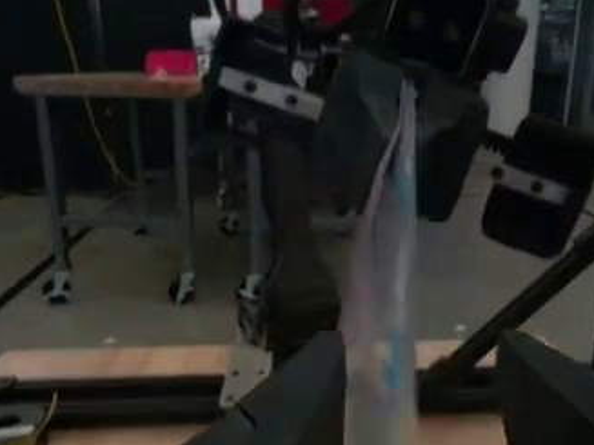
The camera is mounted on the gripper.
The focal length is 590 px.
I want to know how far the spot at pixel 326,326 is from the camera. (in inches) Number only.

23.6

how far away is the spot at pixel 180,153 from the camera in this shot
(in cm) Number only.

272.2

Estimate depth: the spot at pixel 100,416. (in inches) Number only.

25.4

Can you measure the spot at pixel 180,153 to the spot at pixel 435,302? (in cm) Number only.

141.7

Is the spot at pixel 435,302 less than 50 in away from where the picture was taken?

No.

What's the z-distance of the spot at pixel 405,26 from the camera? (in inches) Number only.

10.9

